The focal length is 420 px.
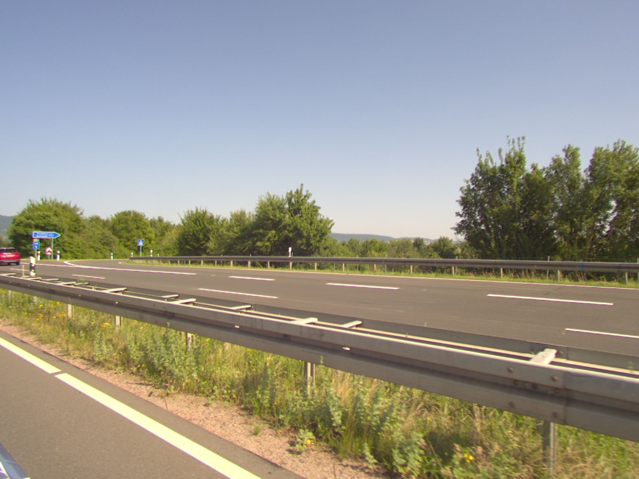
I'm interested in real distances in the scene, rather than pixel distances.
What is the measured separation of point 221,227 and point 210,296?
1183 inches

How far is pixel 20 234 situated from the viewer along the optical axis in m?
56.3

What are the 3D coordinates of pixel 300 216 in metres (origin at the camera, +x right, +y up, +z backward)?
(-1.41, 1.70, -31.73)

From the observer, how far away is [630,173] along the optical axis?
682 inches

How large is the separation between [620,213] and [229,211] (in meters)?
27.9

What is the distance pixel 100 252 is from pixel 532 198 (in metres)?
70.5

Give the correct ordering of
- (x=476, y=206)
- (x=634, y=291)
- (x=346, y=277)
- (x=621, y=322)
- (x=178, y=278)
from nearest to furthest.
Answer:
(x=621, y=322) → (x=634, y=291) → (x=346, y=277) → (x=178, y=278) → (x=476, y=206)

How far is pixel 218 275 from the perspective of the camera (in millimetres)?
20642

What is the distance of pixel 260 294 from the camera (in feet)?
43.6

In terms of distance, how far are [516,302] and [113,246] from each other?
254 feet

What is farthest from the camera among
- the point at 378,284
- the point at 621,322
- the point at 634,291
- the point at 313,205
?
the point at 313,205

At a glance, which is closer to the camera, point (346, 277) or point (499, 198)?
point (346, 277)

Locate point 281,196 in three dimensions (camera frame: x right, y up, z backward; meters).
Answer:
(-2.93, 3.20, -32.09)

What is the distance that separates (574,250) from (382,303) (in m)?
15.4

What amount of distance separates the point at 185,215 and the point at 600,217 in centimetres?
3789

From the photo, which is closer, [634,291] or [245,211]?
[634,291]

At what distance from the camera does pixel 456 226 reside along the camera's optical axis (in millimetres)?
21645

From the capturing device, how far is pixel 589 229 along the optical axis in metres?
18.5

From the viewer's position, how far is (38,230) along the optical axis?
185 feet

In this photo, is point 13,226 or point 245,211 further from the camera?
point 13,226

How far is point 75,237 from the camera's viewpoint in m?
66.1

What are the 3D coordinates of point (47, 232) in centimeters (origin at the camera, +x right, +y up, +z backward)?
(-3327, 85, -5141)

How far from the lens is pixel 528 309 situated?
9.41 m
